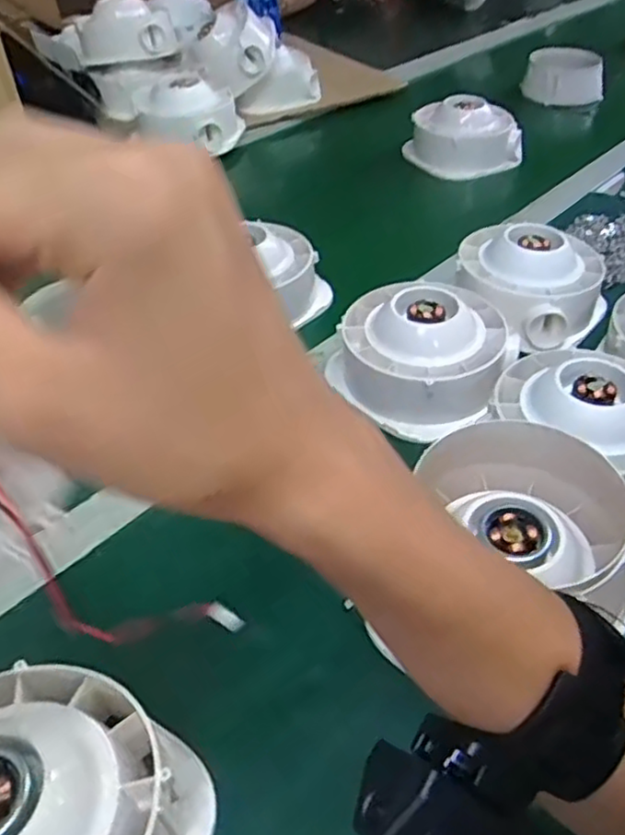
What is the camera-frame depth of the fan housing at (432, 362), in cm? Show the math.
Edges: (342, 316), (490, 397)
Real size parallel to the image plane ≈ 13.6 cm
Size in pixels = √((490 − 342)² + (397 − 316)²) = 169 px
Focal length ≈ 690 px
Depth = focal length × real size / size in pixels = 690 × 13.6 / 169 = 55.5 cm
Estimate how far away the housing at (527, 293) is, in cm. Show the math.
Edges: (456, 277), (605, 277)
Real size parallel to the image plane ≈ 13.2 cm
Size in pixels = 605 − 456 = 149 px
Depth = focal length × real size / size in pixels = 690 × 13.2 / 149 = 61.1 cm
